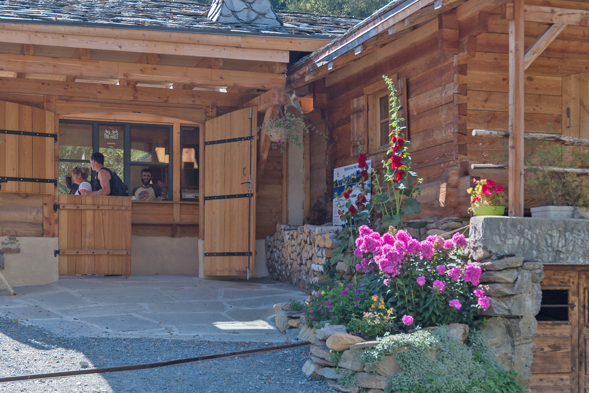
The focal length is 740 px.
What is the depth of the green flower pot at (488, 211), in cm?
626.2
